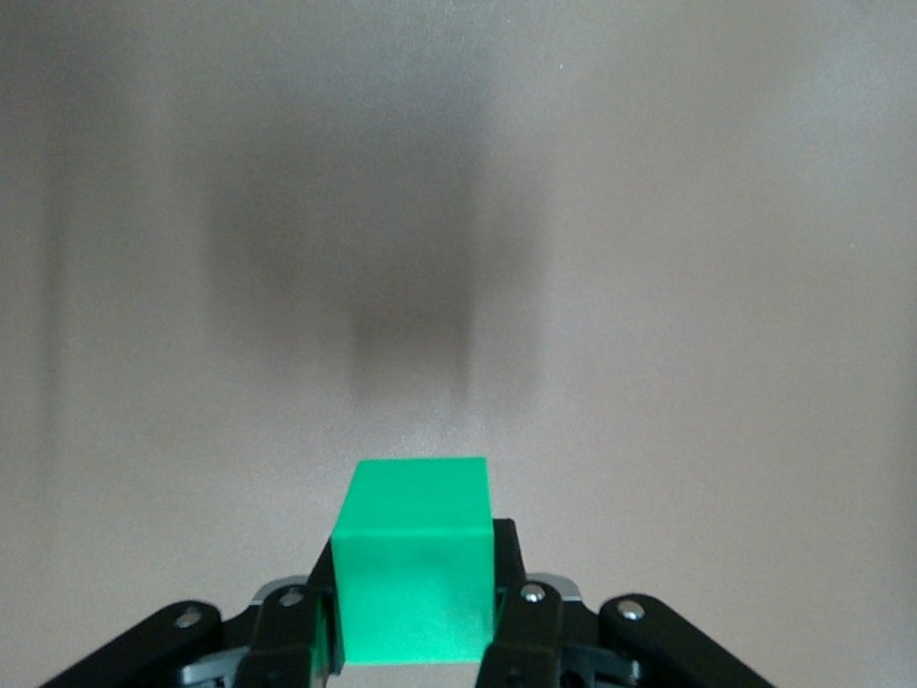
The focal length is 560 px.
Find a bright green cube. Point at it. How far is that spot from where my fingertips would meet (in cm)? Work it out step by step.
Where the fingertips would meet: at (425, 548), depth ≈ 16.4 cm
Bright green cube: at (411, 538), depth ≈ 11.9 cm
Ahead = object depth - fingertip depth = 11.9 - 16.4 = -4.5 cm
Right of the fingertips ≈ 0.0 cm
Down from the fingertips ≈ -1.8 cm
Distance = sqrt(ahead^2 + right^2 + down^2) = sqrt((-4.5)^2 + 0.0^2 + (-1.8)^2) = 4.8 cm
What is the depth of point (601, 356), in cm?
25.2
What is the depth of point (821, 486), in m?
0.270
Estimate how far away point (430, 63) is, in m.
0.231
